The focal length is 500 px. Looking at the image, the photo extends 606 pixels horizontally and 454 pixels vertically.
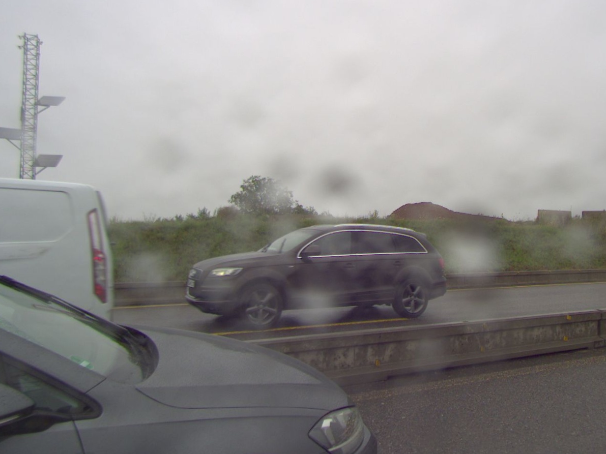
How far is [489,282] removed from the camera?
15.1m

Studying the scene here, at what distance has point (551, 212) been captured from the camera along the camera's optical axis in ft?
107

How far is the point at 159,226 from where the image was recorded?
523 cm

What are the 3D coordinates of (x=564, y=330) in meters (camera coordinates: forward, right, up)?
(6.56, 3.60, -1.37)

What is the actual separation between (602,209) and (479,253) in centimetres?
2031

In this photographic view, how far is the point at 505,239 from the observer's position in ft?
87.9

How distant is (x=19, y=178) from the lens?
4.83 meters

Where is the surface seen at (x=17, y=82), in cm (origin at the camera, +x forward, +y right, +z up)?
(469, -248, 121)

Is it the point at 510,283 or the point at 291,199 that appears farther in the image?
the point at 291,199

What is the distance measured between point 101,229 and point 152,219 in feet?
1.55

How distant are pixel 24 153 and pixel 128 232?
3.59ft

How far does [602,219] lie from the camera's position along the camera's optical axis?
3428 centimetres

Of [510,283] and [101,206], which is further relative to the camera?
[510,283]

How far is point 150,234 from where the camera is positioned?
519cm

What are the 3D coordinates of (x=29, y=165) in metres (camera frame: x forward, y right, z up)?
(4.78, -2.43, 0.53)

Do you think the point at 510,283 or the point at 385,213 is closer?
the point at 510,283

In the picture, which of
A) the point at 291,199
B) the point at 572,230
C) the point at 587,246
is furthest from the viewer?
the point at 291,199

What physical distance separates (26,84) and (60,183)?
87cm

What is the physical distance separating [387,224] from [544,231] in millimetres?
10752

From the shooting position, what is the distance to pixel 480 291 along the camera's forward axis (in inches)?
509

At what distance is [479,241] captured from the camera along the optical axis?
84.6 feet

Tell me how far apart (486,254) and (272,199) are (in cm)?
5307

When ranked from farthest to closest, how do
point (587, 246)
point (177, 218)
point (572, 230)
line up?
point (572, 230) → point (587, 246) → point (177, 218)
